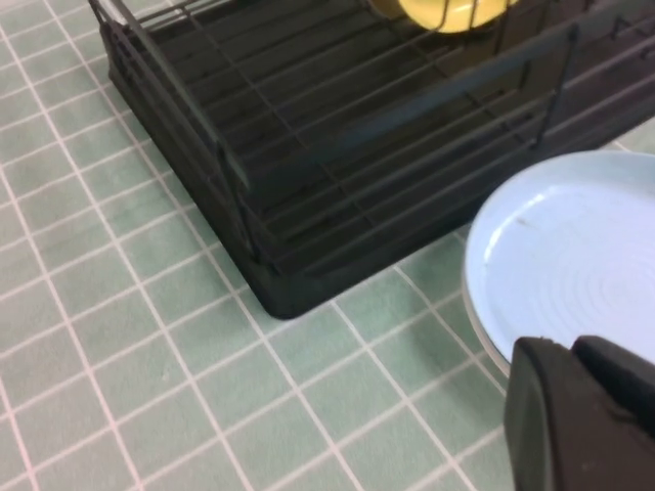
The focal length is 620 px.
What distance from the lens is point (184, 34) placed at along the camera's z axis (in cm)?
56.7

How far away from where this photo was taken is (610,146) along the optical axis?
17.62 inches

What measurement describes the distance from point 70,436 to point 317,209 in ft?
0.684

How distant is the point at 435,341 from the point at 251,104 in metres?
0.252

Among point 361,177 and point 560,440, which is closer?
point 560,440

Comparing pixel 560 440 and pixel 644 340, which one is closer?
pixel 560 440

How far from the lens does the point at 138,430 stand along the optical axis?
1.169 feet

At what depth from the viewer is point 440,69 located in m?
0.507

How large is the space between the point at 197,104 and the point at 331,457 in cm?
20.3

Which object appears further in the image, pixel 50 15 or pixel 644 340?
pixel 50 15

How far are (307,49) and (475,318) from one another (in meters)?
0.304

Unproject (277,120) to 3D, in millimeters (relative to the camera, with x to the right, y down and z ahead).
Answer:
(-34, -106, 490)

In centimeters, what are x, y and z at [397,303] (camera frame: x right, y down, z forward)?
(4.8, 3.1, 38.8)

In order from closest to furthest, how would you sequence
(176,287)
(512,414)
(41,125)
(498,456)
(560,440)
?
(560,440), (512,414), (498,456), (176,287), (41,125)

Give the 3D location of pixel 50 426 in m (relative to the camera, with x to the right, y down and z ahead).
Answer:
(-0.157, 0.100, 0.363)

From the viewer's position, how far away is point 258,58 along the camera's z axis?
538 millimetres

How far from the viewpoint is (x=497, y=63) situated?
33.6 centimetres

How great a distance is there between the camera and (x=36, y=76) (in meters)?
0.564

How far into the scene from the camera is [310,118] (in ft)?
1.601

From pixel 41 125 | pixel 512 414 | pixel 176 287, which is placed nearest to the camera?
pixel 512 414

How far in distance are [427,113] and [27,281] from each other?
1.029 ft

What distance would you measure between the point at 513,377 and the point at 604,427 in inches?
1.31

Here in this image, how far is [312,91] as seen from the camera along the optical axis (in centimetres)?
50.5
